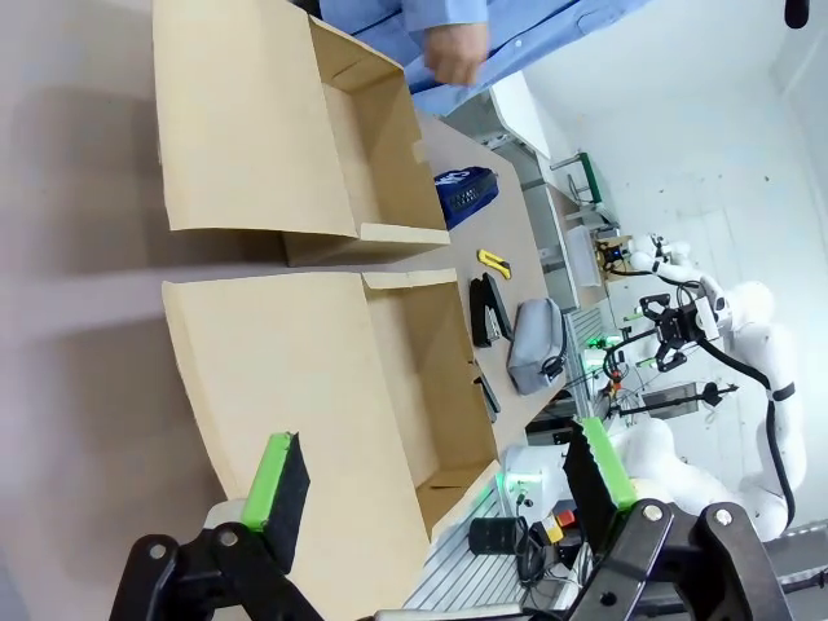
**To grasp the grey pouch, what opening width is needed? Use metres. No need to be exact.**
0.10 metres.

